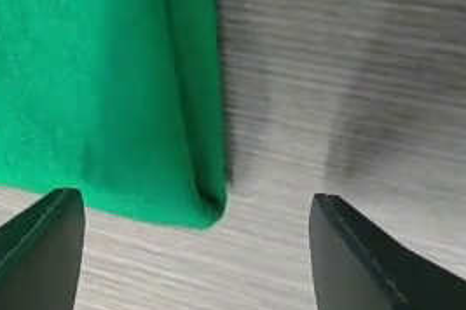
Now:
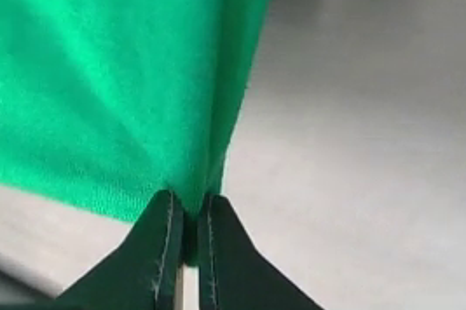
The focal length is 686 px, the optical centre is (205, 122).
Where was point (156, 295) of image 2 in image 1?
on the gripper
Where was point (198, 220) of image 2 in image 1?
on the gripper
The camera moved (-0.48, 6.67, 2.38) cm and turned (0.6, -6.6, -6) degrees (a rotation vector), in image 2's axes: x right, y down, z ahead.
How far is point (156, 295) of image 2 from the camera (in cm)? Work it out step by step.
Match in image 1: it moves with the camera, so can't triangulate
Depth: about 8.6 cm
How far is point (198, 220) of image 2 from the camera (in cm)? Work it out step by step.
Match in image 1: it moves with the camera, so can't triangulate
Depth: about 12.3 cm
